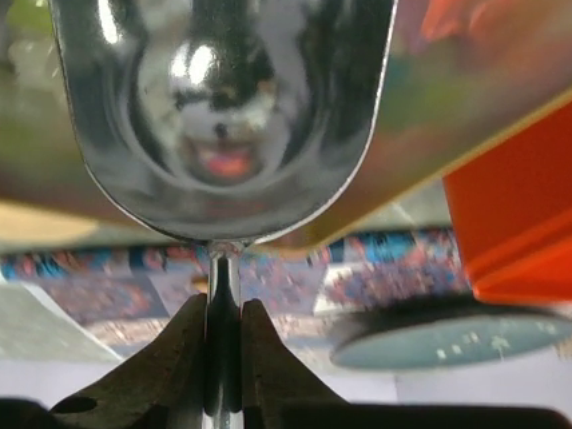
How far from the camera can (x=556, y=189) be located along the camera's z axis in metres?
0.176

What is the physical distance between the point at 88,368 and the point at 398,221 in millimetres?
470

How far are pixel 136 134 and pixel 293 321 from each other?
0.362m

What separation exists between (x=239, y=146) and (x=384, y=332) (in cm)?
32.8

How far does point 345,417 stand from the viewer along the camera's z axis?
0.109 ft

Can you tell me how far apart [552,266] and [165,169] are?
197 millimetres

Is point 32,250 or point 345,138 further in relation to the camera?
point 32,250

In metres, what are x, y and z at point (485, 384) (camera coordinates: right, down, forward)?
(0.284, 0.242, 0.755)

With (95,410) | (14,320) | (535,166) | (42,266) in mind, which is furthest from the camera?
(14,320)

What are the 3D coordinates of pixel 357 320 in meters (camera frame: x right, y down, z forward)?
(0.062, 0.093, 0.462)

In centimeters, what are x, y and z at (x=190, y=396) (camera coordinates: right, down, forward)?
(-1.5, 2.8, 7.9)

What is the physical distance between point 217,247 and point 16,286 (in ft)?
0.882

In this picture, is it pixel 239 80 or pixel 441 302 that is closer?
pixel 239 80

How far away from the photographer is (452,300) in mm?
425

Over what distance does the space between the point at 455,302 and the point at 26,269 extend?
0.314 m

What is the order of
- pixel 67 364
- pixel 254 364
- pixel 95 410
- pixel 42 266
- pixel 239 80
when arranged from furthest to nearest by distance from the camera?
pixel 67 364 > pixel 42 266 > pixel 239 80 > pixel 254 364 > pixel 95 410

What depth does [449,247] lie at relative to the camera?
30.9 cm

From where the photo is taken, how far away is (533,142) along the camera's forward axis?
7.35 inches

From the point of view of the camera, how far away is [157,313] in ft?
1.343

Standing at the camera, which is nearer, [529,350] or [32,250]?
[32,250]

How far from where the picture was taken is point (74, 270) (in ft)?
0.935

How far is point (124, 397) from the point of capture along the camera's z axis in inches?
2.96

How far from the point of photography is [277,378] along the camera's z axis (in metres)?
0.086
